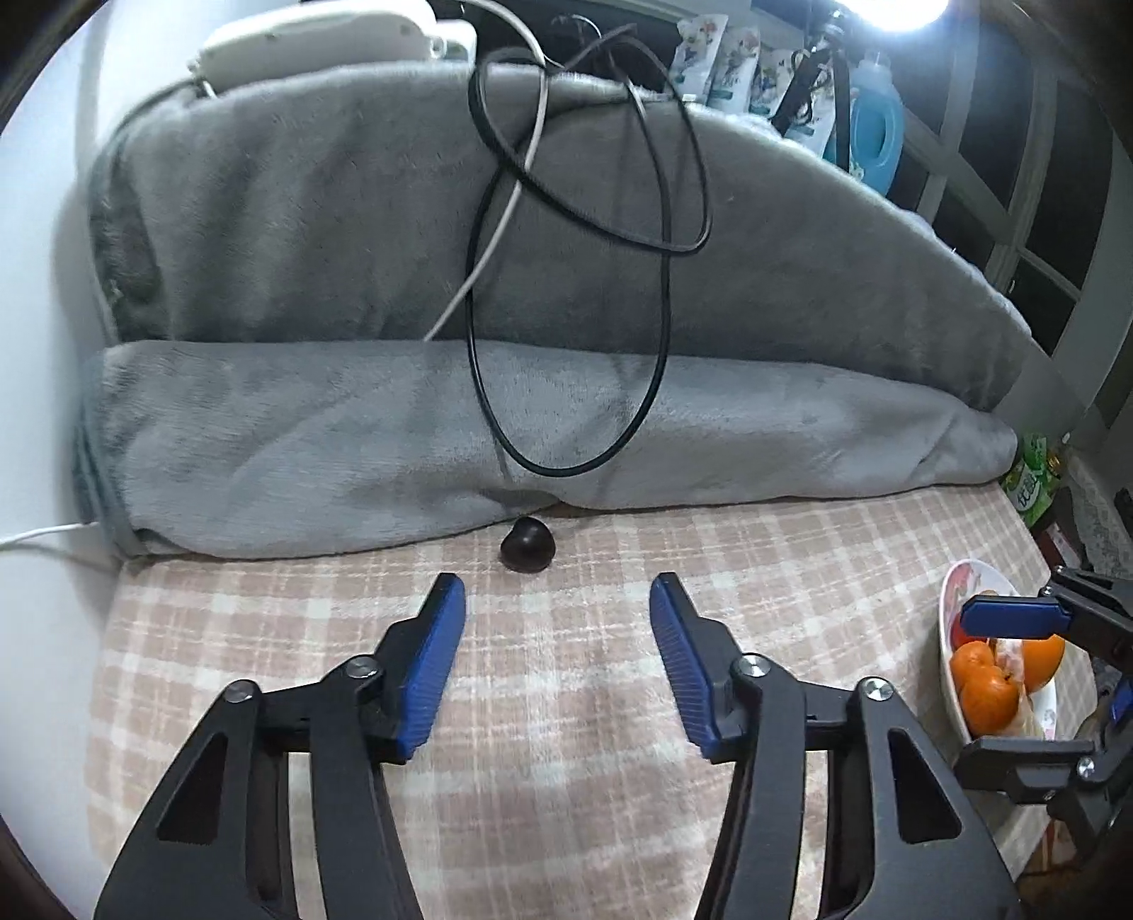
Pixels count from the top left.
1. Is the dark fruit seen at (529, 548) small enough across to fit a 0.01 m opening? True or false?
false
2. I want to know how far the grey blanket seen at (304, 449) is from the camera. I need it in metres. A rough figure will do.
about 0.17 m
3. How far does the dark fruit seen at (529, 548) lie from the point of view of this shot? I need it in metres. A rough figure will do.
about 0.19 m
